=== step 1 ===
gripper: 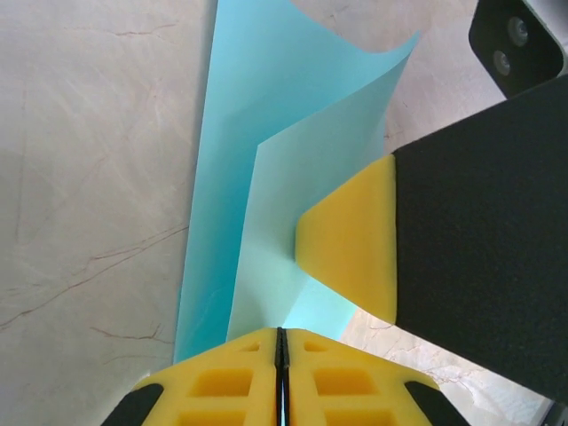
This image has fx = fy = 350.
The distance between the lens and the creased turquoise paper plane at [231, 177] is 4.3 inches.
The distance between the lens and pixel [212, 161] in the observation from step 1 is 4.1 inches.
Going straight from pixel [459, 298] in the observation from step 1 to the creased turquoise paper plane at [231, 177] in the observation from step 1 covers 2.8 inches.
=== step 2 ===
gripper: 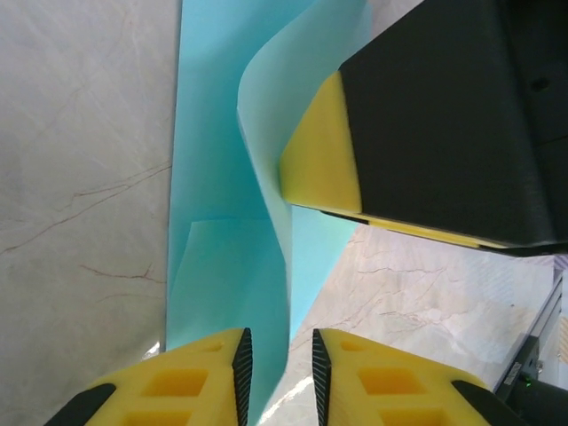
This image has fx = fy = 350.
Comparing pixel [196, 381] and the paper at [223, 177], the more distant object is the paper at [223, 177].
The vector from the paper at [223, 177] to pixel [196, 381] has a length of 2.4 inches.
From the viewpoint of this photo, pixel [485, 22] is 2.7 inches away.
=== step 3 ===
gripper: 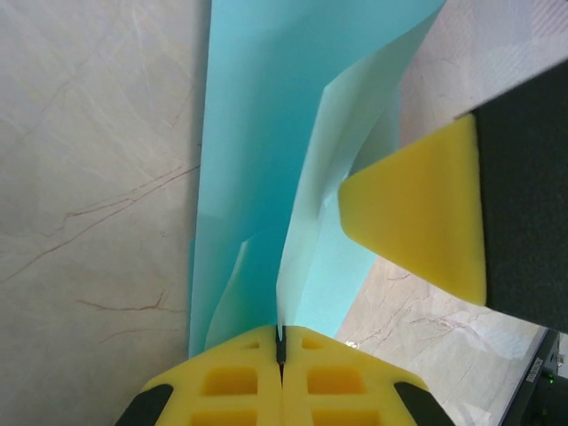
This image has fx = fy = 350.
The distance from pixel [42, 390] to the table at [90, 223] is 1.3 inches.
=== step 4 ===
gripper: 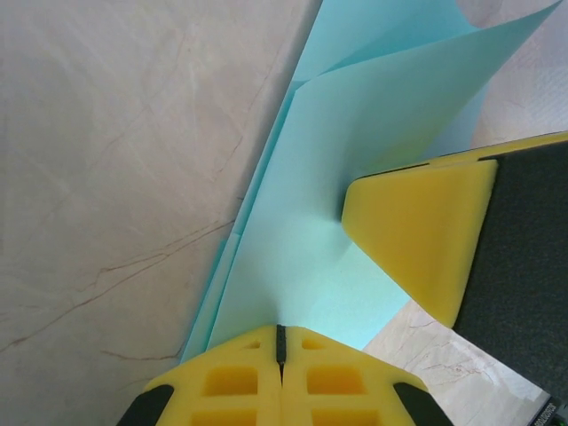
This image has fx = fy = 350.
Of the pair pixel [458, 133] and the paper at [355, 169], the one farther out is pixel [458, 133].
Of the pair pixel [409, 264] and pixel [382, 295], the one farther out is pixel [382, 295].
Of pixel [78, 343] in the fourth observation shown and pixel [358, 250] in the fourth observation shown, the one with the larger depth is pixel [358, 250] in the fourth observation shown.
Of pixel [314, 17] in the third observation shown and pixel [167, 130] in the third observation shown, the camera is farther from pixel [314, 17] in the third observation shown.
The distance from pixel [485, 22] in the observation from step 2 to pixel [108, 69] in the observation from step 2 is 3.3 inches.
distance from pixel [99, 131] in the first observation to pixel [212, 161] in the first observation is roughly 1.2 inches
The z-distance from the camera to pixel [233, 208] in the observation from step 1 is 4.3 inches.
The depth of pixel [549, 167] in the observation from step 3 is 2.2 inches.
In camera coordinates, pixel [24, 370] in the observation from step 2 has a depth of 3.0 inches.
